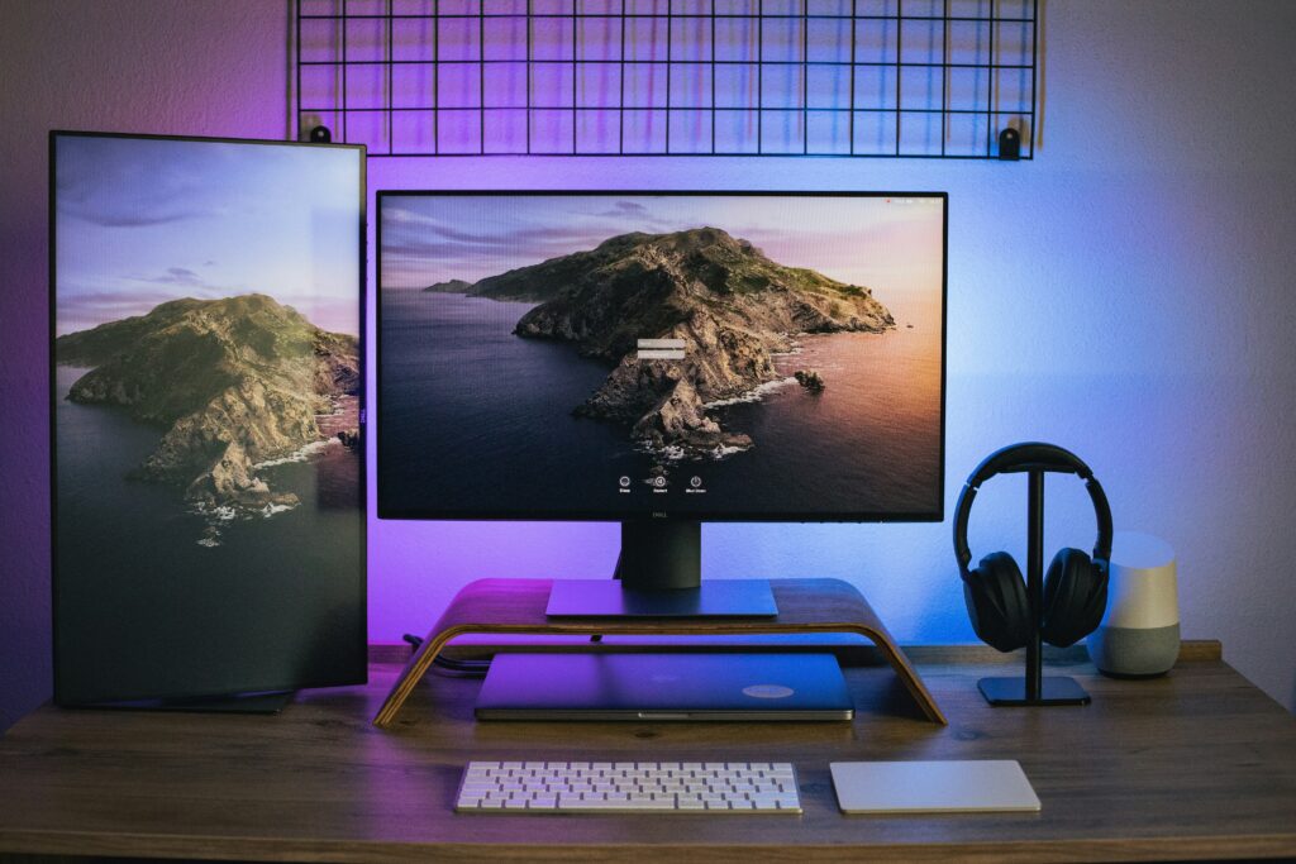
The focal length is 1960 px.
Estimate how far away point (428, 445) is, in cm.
184.9
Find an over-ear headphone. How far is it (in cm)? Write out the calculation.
Location: (1063, 574)
Opposite edges: (1024, 644), (1032, 442)
Size in pixels = sqrt((1032 - 1024)^2 + (644 - 442)^2) = 202 px
Actual size ≈ 19.1 cm
Distance from the camera = focal length * actual size / size in pixels = 1960 * 19.1 / 202 = 185.3 cm
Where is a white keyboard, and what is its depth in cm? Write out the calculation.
Location: (629, 788)
Opposite edges: (461, 788), (795, 788)
Size in pixels = 795 - 461 = 334 px
Actual size ≈ 27.8 cm
Distance from the camera = focal length * actual size / size in pixels = 1960 * 27.8 / 334 = 163.1 cm
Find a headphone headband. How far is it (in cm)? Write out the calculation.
Location: (1030, 464)
Opposite edges: (959, 495), (1101, 487)
Size in pixels = sqrt((1101 - 959)^2 + (495 - 487)^2) = 142 px
Actual size ≈ 13.5 cm
Distance from the camera = focal length * actual size / size in pixels = 1960 * 13.5 / 142 = 186.3 cm
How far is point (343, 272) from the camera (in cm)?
185.1
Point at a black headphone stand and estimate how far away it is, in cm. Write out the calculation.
Location: (1034, 644)
Opposite edges: (1032, 703), (1037, 468)
Size in pixels = sqrt((1037 - 1032)^2 + (703 - 468)^2) = 235 px
Actual size ≈ 22.4 cm
Distance from the camera = focal length * actual size / size in pixels = 1960 * 22.4 / 235 = 186.8 cm
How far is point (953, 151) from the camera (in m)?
2.045
